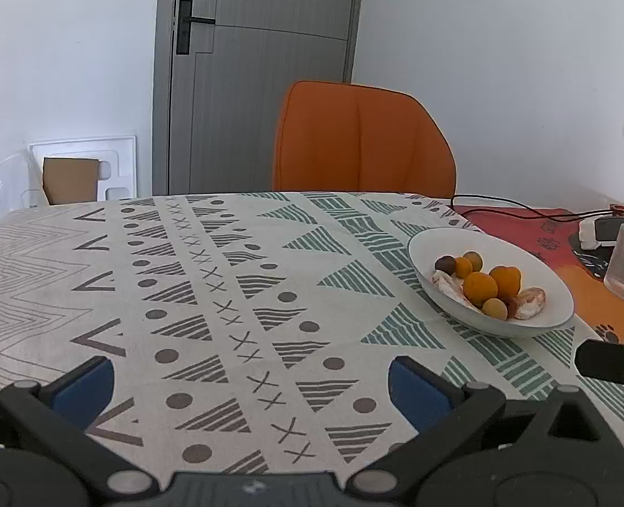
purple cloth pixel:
no purple cloth in view
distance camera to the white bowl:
47 centimetres
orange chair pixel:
[360, 144]
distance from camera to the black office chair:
black office chair not found
